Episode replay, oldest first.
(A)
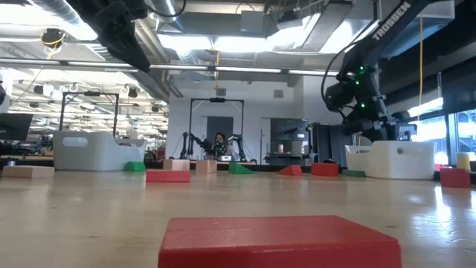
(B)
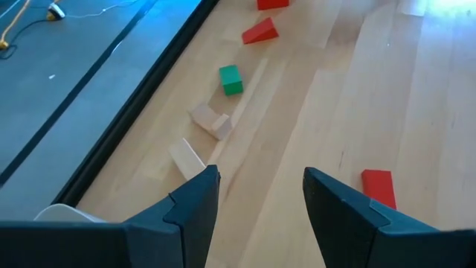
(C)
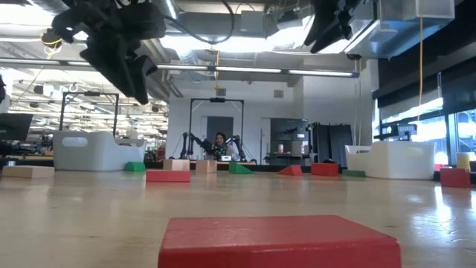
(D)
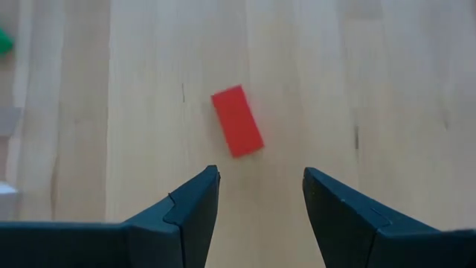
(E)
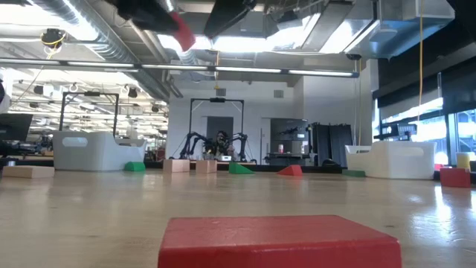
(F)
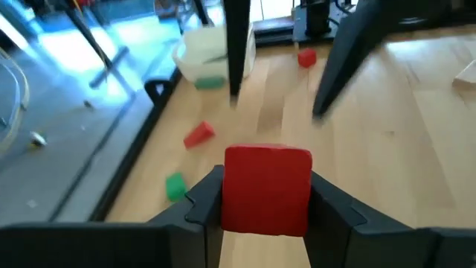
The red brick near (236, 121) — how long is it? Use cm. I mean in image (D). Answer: 6.4cm.
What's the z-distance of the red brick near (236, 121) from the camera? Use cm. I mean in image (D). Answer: 22.5cm.
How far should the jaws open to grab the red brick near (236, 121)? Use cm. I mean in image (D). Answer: 3.1cm.
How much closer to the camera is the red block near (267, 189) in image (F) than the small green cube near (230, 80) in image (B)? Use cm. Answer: 30.2cm.
